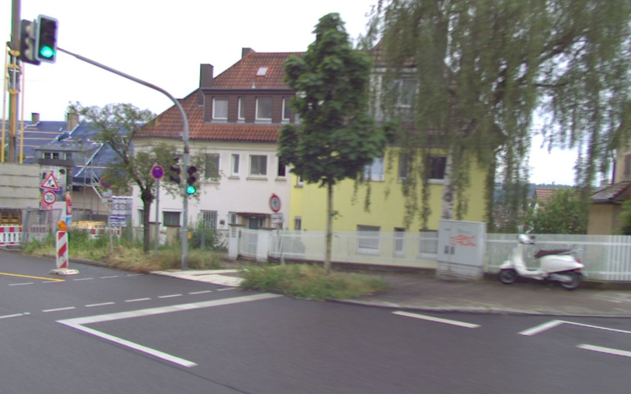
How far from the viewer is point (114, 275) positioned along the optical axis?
559 inches

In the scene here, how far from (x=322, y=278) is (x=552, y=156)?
9.07 m

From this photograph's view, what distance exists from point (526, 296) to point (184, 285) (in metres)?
7.72

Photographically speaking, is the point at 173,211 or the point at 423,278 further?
the point at 173,211

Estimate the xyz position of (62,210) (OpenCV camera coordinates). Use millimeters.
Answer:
(-11891, 647, 22915)

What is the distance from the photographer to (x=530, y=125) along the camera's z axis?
32.3 ft

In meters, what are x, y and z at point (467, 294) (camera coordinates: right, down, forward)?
(3.08, 1.92, 9.64)

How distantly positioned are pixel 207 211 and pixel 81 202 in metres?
19.5

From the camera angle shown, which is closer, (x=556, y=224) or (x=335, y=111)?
(x=335, y=111)

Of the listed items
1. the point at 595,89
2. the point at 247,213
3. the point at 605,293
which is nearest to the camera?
the point at 605,293

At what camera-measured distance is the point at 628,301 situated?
8.96 metres

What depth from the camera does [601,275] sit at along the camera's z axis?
1001 centimetres

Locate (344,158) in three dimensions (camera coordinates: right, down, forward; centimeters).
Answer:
(58, -74, 964)

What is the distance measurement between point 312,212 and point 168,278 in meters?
8.54

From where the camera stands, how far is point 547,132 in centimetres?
1489

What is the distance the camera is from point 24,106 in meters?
28.3

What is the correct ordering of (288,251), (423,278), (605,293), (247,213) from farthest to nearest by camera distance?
(247,213), (288,251), (423,278), (605,293)

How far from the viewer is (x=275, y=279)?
10.5 m

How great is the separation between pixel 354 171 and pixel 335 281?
2296 mm

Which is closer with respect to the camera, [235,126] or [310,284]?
[310,284]

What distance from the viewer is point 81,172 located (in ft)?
131

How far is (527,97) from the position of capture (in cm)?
1049

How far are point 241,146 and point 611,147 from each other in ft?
57.0
